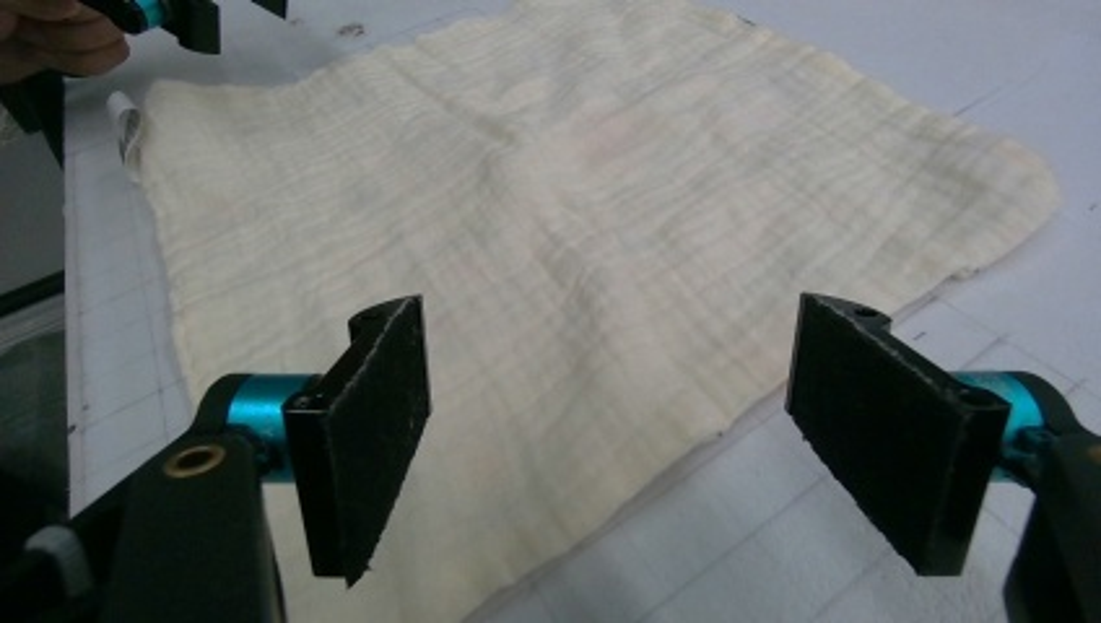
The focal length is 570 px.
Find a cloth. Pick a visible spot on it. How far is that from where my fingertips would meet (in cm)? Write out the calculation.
Where the fingertips would meet: pixel (594, 343), depth ~ 11.2 cm
Cloth: pixel (606, 170), depth ~ 22.7 cm
Ahead = object depth - fingertip depth = 22.7 - 11.2 = 11.5 cm
Right of the fingertips ~ 1.4 cm
Down from the fingertips ~ -6.3 cm
Distance = sqrt(ahead**2 + right**2 + down**2) = sqrt(11.5**2 + 1.4**2 + (-6.3)**2) = 13.2 cm
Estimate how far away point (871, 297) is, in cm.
16.9
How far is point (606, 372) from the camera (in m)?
0.163
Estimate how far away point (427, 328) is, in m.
0.183
